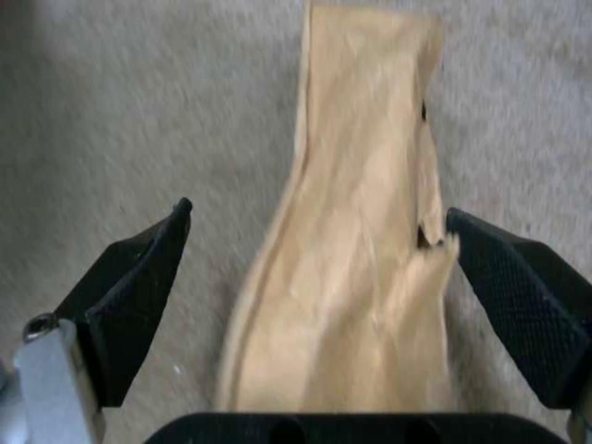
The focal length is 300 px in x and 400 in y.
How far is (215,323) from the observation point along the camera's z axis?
14.6 cm

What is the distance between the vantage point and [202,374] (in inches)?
5.43

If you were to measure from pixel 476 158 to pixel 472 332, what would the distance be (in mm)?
71

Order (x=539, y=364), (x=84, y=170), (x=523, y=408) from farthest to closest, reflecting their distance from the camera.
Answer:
(x=84, y=170) > (x=523, y=408) > (x=539, y=364)

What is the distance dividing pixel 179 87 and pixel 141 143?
0.039m

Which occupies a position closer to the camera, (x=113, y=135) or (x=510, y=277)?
(x=510, y=277)

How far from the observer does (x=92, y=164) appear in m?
0.183

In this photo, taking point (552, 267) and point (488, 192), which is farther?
point (488, 192)

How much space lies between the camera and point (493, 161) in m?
0.161

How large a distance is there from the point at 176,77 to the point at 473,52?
197mm

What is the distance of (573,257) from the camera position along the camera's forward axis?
14.3cm

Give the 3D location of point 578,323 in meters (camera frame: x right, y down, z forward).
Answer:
(0.064, 0.018, 0.069)

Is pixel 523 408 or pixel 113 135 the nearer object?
pixel 523 408

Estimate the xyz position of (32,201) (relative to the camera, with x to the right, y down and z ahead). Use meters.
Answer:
(-0.156, -0.009, 0.175)

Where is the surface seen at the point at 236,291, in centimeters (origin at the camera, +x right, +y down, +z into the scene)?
(-3.1, 2.6, 15.1)

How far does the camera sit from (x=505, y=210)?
0.152 m

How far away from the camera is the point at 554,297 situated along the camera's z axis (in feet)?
0.243

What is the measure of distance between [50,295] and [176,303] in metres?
0.068

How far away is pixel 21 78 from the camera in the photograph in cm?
21.2

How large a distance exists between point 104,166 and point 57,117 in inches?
2.05

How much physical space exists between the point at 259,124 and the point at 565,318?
0.521 feet

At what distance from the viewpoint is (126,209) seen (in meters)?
0.171

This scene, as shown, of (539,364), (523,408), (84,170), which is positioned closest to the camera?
(539,364)
